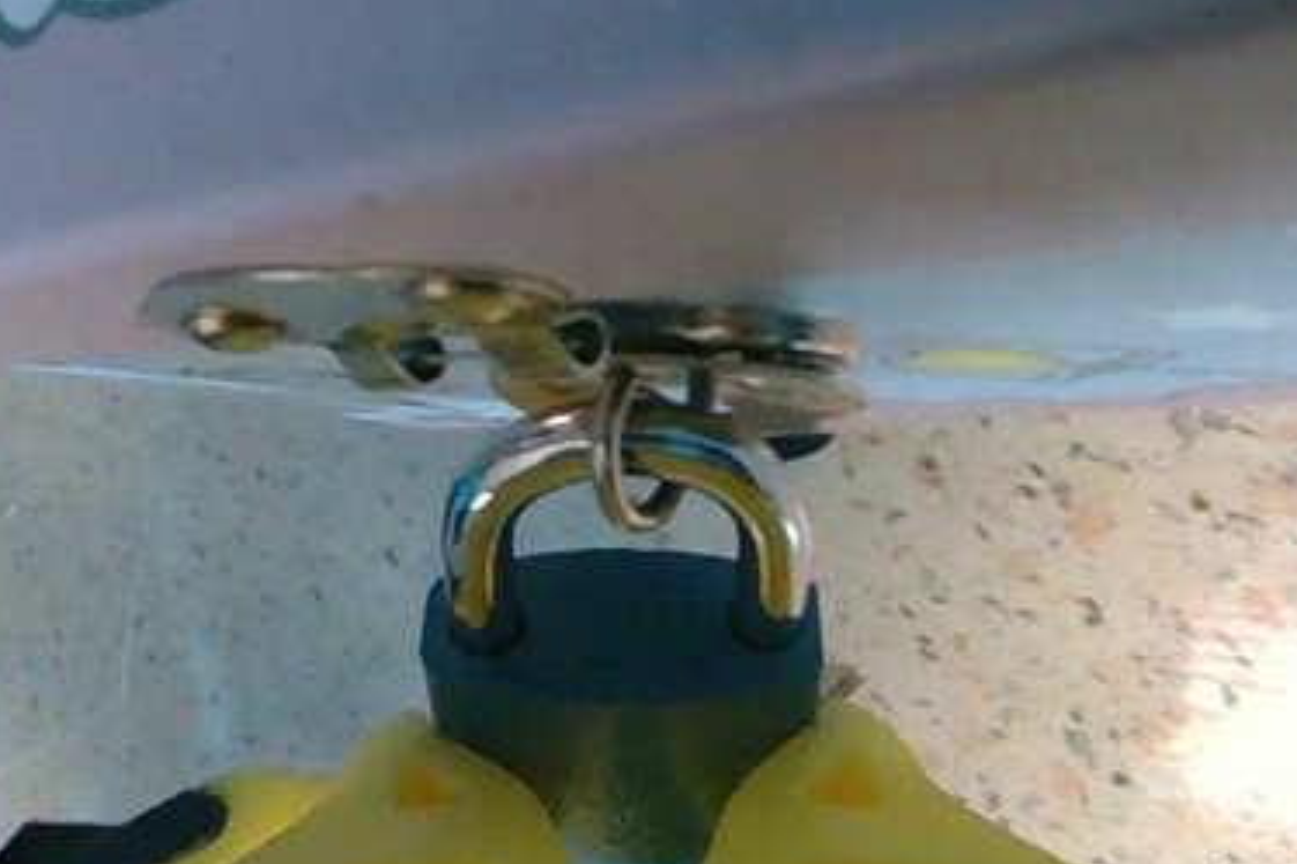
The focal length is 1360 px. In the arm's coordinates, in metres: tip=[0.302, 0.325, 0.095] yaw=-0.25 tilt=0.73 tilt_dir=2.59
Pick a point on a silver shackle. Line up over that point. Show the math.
Silver shackle: at (549, 452)
Spot straight below the gripper: (1117, 467)
Gap right in the image ≈ -0.006 m
Gap up in the image ≈ 0.025 m
Image right, in the arm's axes = (cos(yaw), sin(yaw)) = (cos(-0.25), sin(-0.25)) = (0.969, -0.247)
Image up, in the arm's axes = (-sin(yaw), cos(yaw)) = (0.247, 0.969)
Move = gap right · image right + gap up · image up = -0.006 · (0.969, -0.247) + 0.025 · (0.247, 0.969) = (0.000, 0.026) m
Goal = tip + move = (0.302, 0.325) + (0.000, 0.026) = (0.302, 0.351) m
Length of the move = √(0.000² + 0.026²) = 0.026 m
Lined up before the move (within 0.02 m)? 0.026 ≥ 0.02, so no
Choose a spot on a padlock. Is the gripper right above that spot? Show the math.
Padlock: at (622, 664)
Spot straight below the gripper: (1117, 467)
Gap right in the image ≈ -0.001 m
Gap up in the image ≈ 0.012 m (measured in the arm's xy plane; from this camera angle, the point appears below the landing spot)
Image right, in the arm's axes = (cos(yaw), sin(yaw)) = (cos(-0.25), sin(-0.25)) = (0.969, -0.247)
Image up, in the arm's axes = (-sin(yaw), cos(yaw)) = (0.247, 0.969)
Move = gap right · image right + gap up · image up = -0.001 · (0.969, -0.247) + 0.012 · (0.247, 0.969) = (0.002, 0.012) m
Goal = tip + move = (0.302, 0.325) + (0.002, 0.012) = (0.304, 0.337) m
Length of the move = √(0.002² + 0.012²) = 0.012 m
Lined up (within 0.02 m)? 0.012 < 0.02, so yes
